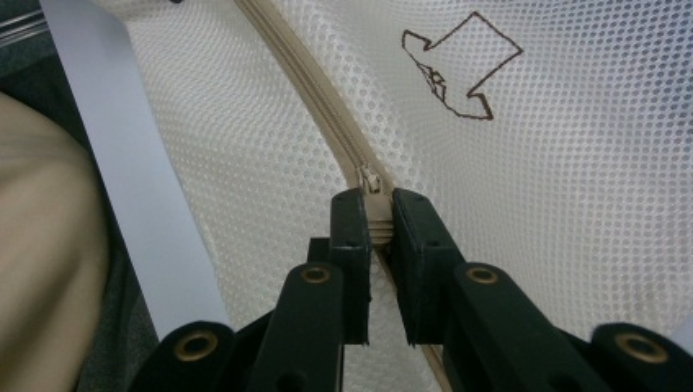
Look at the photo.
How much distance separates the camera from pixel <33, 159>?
Pixel <33, 159> sits about 22.5 cm away.
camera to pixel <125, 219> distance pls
Somewhere near 18.1 cm.
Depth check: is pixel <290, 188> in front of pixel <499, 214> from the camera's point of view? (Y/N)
Y.
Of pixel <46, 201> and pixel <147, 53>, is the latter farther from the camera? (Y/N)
N.
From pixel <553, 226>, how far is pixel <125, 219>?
Roughly 20.9 cm in a straight line.
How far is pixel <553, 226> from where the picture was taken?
16.3 cm from the camera.
